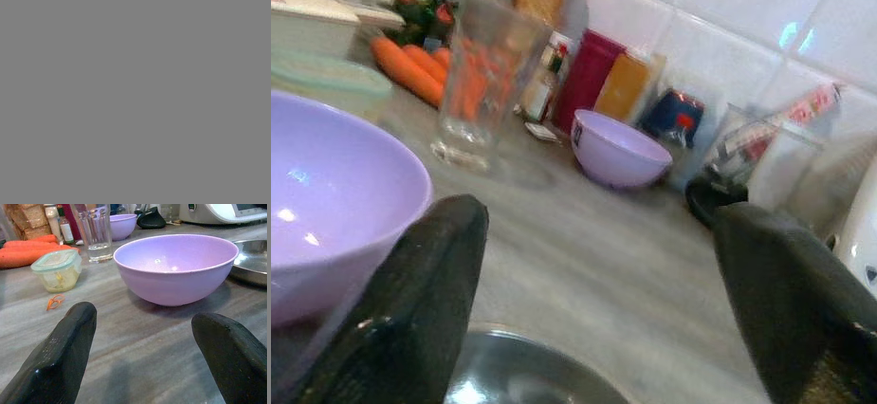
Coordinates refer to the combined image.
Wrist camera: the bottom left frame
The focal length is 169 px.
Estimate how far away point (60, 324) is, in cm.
7.2
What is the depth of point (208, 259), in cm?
23.0
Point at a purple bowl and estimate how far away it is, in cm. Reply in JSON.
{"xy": [174, 266], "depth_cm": 26.1}
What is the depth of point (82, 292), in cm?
27.6
